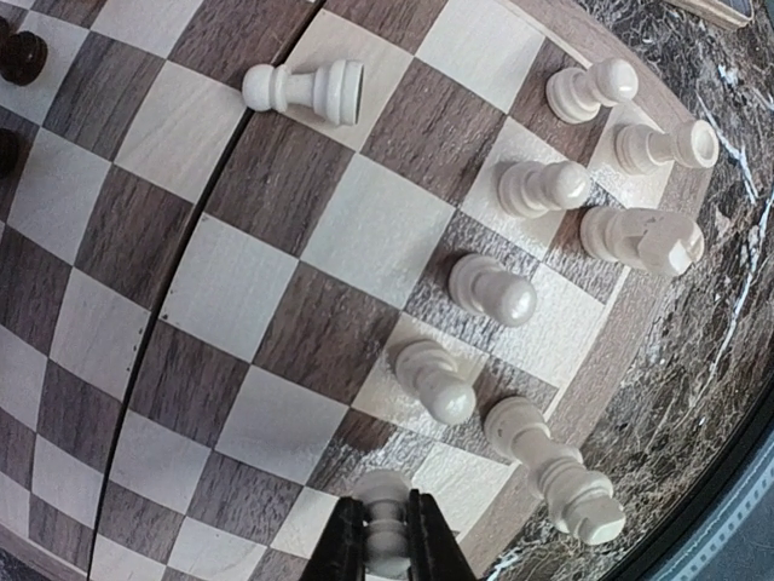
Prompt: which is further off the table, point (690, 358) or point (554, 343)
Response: Point (554, 343)

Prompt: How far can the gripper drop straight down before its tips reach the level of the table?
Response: 5cm

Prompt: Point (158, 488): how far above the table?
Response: 3cm

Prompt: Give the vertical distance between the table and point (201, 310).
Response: 3cm

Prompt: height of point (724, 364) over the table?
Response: 0cm

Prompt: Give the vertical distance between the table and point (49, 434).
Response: 3cm

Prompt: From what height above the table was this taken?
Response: 13cm

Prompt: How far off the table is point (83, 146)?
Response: 3cm

